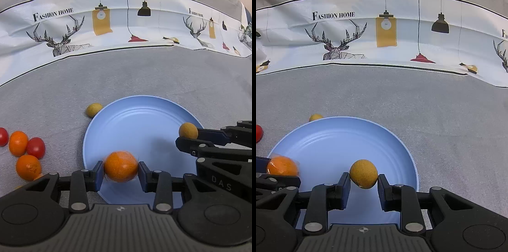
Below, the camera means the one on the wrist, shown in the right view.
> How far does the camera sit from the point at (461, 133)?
27.7 cm
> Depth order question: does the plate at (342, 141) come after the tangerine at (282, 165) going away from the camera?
yes
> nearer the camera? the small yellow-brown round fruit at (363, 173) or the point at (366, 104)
the small yellow-brown round fruit at (363, 173)
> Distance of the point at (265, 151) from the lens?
22.9 cm
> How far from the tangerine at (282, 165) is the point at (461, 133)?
27.6 cm
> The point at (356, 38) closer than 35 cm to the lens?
no
